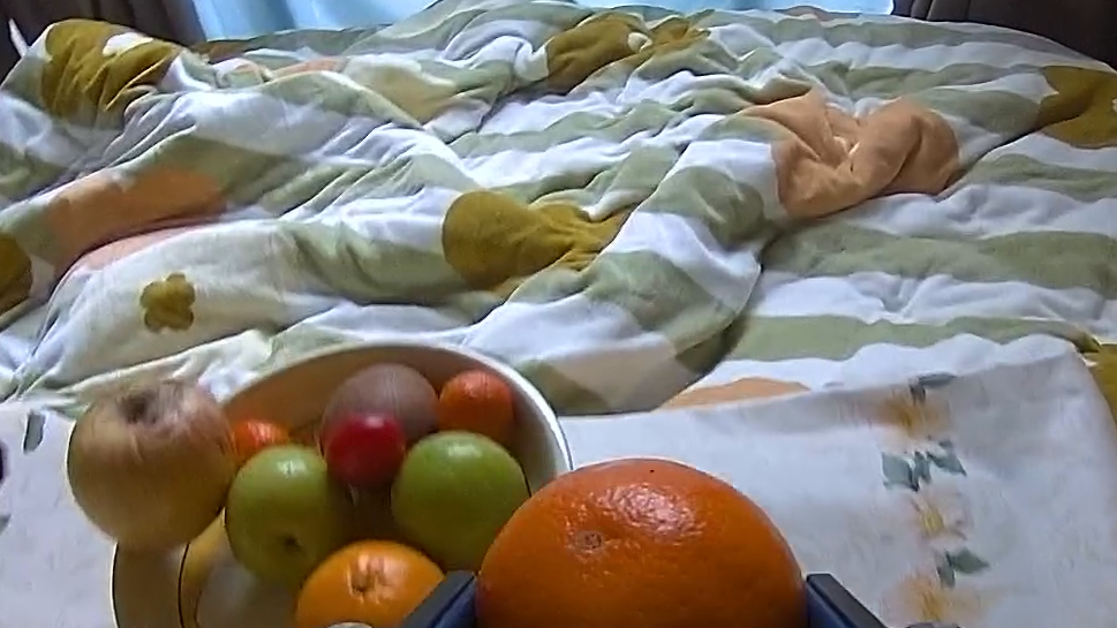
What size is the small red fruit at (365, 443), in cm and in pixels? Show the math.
True span ≈ 2.9 cm
Edges: (365, 413), (365, 490)
Apparent span = 490 − 413 = 77 px
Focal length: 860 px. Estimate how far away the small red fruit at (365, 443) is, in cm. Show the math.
Distance from the camera = focal length × true span / apparent span = 860 × 2.9 / 77 = 32.4 cm
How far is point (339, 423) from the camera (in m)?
0.310
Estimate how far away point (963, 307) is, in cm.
67.4
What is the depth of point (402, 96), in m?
1.000
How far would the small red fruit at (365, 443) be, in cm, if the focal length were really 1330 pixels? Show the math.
Distance from the camera = focal length × true span / apparent span = 1330 × 2.9 / 77 = 50.1 cm
